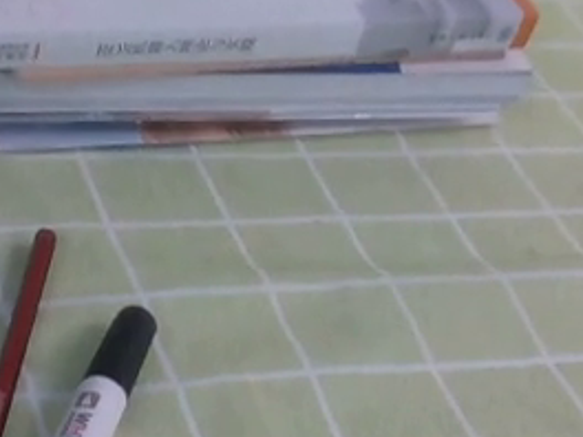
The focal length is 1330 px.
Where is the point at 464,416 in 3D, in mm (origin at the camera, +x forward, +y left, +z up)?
(453, -57, -66)

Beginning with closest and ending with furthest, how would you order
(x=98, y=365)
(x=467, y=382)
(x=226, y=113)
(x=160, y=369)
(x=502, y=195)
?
(x=98, y=365)
(x=160, y=369)
(x=467, y=382)
(x=226, y=113)
(x=502, y=195)

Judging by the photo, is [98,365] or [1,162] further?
[1,162]

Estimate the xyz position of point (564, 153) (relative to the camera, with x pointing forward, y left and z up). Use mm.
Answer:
(601, -116, 27)

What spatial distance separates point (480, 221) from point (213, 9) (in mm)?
139

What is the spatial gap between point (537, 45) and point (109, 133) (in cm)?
24.9

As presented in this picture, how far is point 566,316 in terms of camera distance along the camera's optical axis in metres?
0.511

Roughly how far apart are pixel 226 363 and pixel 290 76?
0.133 meters

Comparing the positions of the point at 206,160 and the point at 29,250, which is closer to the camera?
the point at 29,250

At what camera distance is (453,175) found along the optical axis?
563 mm

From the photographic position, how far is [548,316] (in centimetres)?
50.8

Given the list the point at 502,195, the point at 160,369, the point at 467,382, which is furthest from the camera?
the point at 502,195

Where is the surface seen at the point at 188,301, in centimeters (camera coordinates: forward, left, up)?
(45.5, 3.5, -2.8)

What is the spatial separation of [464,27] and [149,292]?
0.577 feet

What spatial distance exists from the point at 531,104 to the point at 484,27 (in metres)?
0.086

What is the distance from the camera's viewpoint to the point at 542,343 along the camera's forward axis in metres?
0.494

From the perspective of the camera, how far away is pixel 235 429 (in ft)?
1.363

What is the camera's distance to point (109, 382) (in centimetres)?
39.3

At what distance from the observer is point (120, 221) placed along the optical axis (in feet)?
1.569

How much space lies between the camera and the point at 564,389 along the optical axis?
47.8cm

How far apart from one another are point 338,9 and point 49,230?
0.143 metres

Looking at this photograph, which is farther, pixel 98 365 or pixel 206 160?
pixel 206 160

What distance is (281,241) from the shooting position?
1.633 feet
